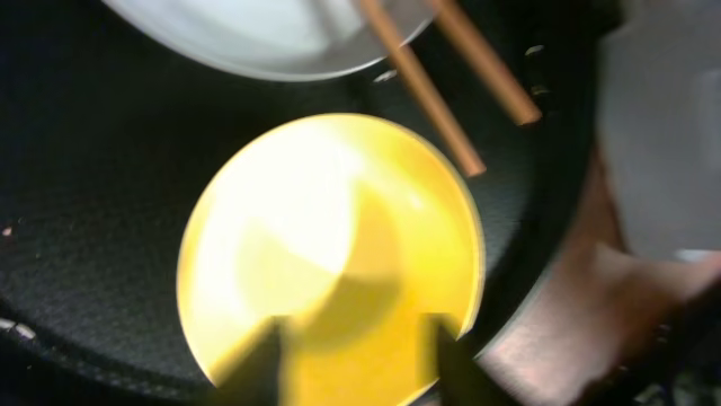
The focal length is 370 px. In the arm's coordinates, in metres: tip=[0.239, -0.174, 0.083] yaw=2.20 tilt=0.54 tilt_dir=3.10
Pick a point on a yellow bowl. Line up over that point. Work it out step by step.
Yellow bowl: pixel (334, 241)
Spot straight below the gripper: (296, 267)
Gap right in the picture ≈ 0.018 m
Gap up in the picture ≈ 0.011 m
Picture right, in the arm's axes = (cos(yaw), sin(yaw)) = (cos(2.20), sin(2.20)) = (-0.589, 0.808)
Picture up, in the arm's axes = (-sin(yaw), cos(yaw)) = (-0.808, -0.589)
Move = gap right × picture right + gap up × picture up = 0.018 × (-0.589, 0.808) + 0.011 × (-0.808, -0.589) = (-0.019, 0.008) m
New position = tip + move = (0.239, -0.174) + (-0.019, 0.008) = (0.220, -0.166) m
Length of the move = √((-0.019)² + 0.008²) = 0.021 m
Lined up before moving (within 0.02 m)? 0.021 ≥ 0.02, so no
